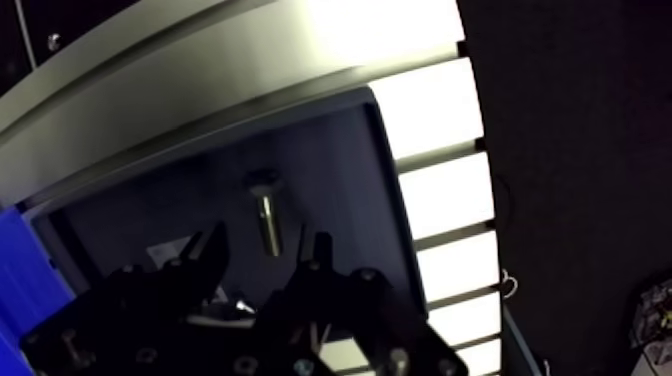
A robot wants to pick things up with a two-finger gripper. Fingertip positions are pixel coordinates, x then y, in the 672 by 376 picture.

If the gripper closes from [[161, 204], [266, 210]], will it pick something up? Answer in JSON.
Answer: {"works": false, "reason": "finger_hits_object"}

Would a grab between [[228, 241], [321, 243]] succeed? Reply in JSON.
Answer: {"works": true}

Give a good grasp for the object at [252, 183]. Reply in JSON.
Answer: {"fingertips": [[224, 207], [302, 213]]}

